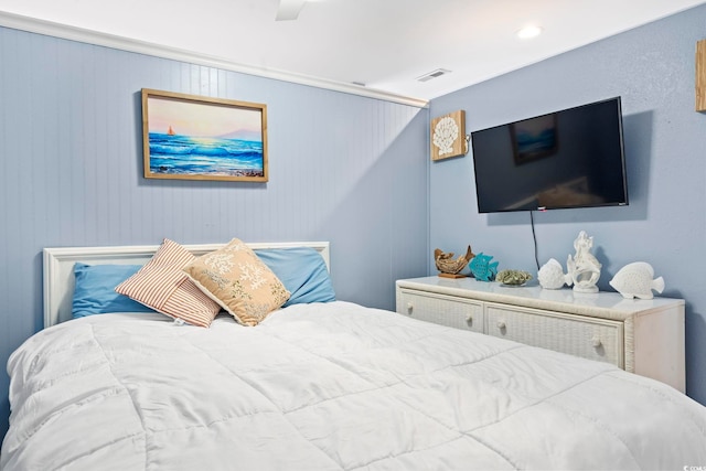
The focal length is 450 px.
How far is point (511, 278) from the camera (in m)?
2.770
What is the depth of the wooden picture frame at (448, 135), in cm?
351.2
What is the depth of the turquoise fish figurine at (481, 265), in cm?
305.5
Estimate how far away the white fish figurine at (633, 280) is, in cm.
220.3
